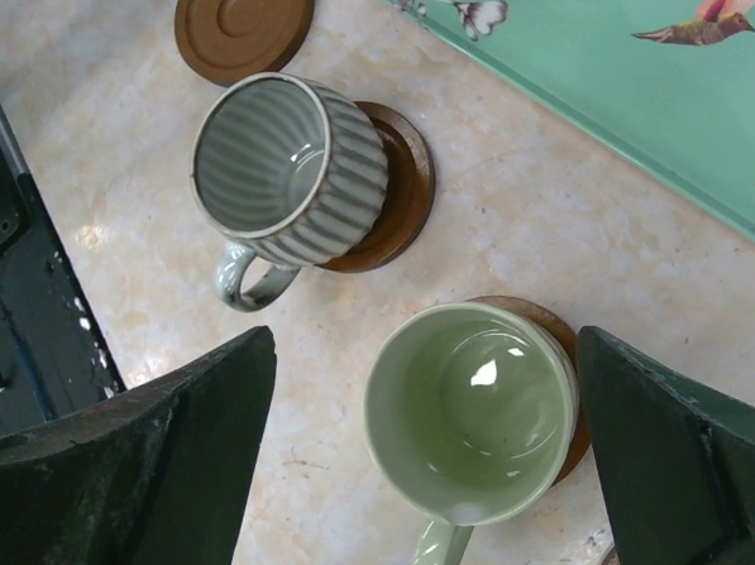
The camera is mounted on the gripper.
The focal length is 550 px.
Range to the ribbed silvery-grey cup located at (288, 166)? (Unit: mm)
341 millimetres.
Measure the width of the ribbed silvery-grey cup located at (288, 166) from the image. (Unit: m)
0.100 metres.
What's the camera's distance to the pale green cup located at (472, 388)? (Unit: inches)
12.0 inches.
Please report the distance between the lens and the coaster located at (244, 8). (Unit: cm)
38.9 centimetres.
